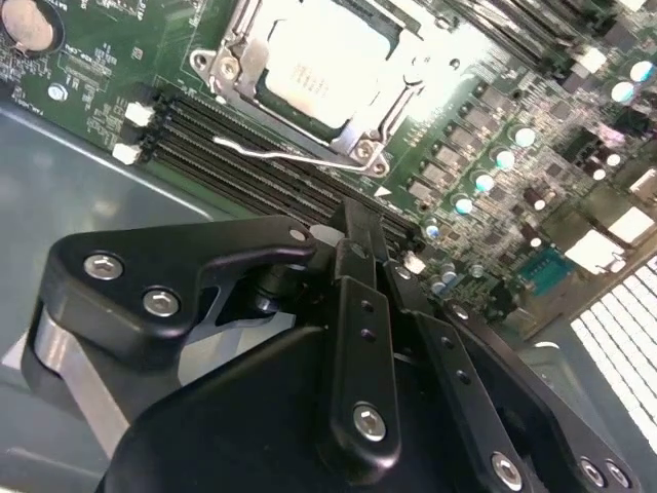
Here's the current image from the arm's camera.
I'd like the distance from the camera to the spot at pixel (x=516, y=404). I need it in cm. 9.5
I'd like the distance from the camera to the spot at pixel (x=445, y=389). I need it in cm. 7.9
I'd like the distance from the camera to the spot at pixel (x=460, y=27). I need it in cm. 16.8
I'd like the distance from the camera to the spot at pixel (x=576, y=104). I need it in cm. 18.3
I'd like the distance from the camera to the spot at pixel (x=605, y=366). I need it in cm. 17.8
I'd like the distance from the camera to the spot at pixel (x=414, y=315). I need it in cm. 10.1
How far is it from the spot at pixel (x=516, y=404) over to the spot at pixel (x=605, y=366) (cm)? 11.5
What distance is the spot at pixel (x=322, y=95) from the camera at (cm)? 17.7
